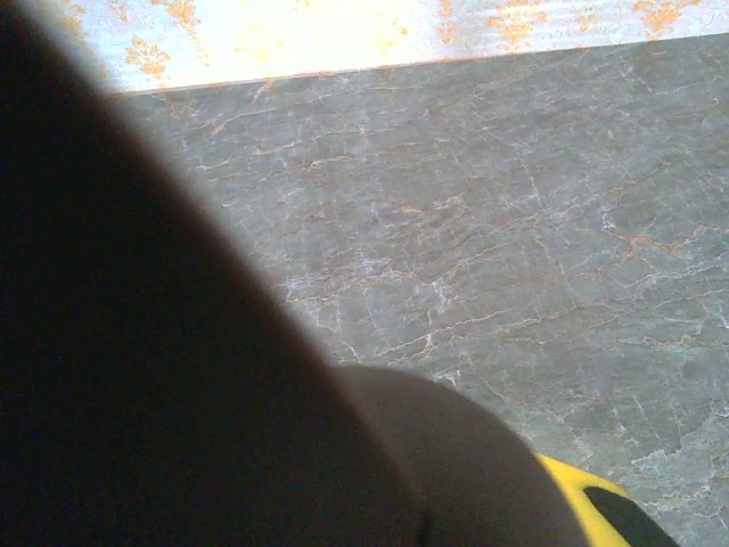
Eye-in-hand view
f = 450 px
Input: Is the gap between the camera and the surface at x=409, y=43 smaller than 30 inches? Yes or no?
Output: Yes
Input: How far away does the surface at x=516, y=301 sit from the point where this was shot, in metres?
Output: Approximately 0.32 metres
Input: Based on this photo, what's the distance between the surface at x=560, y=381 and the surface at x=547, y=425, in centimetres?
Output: Approximately 3 centimetres
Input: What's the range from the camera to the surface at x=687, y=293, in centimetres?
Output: Approximately 30 centimetres
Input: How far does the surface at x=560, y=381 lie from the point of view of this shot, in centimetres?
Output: Approximately 28 centimetres
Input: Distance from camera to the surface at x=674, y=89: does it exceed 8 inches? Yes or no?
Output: Yes
